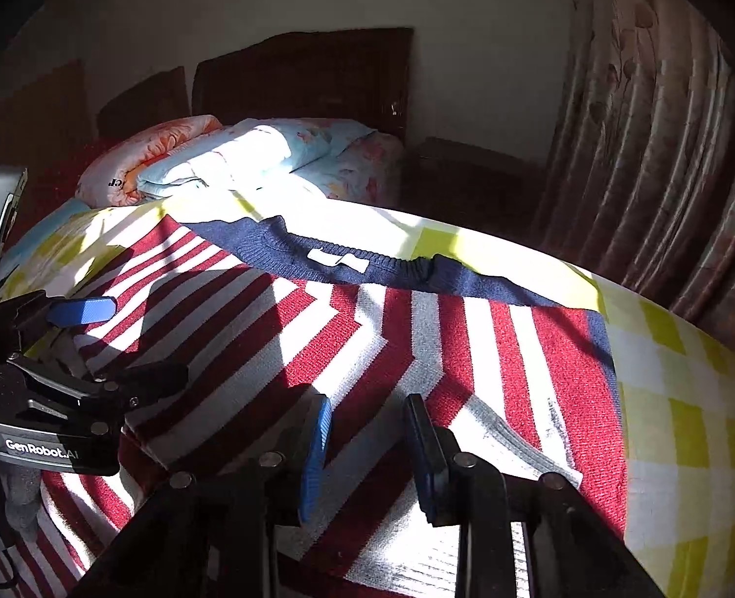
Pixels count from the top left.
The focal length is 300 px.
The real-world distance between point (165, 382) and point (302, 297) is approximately 89 mm.
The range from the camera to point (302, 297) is 171 mm.
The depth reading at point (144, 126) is 1621 mm.
